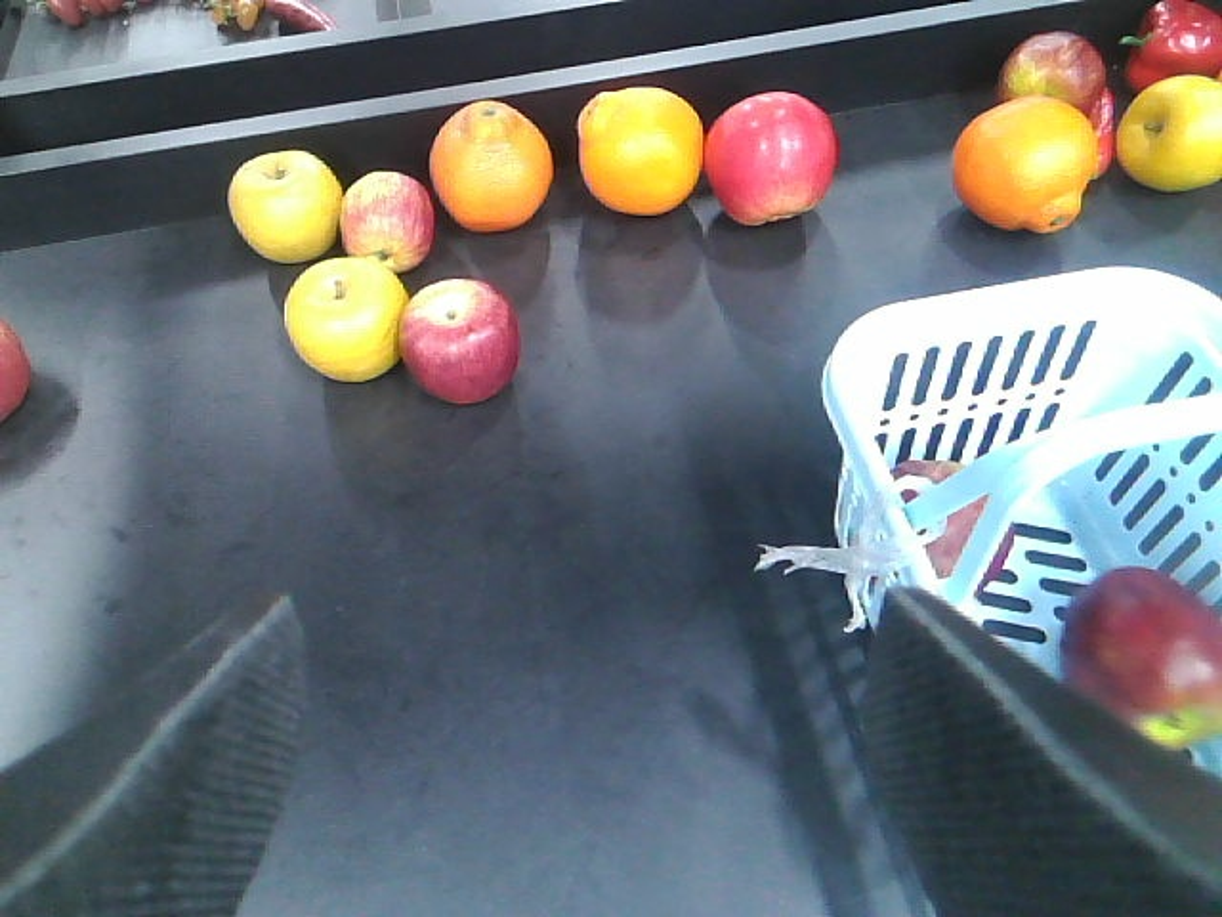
which way does the apple need to move to get to the basket seen at (1066, 386)? left or right? -> right
On the screen, which way vertically is the basket seen at (1066, 386) from the apple? Up or down? -> down
Would the gripper, opening to 0.2m, be too small for the apple? -> No
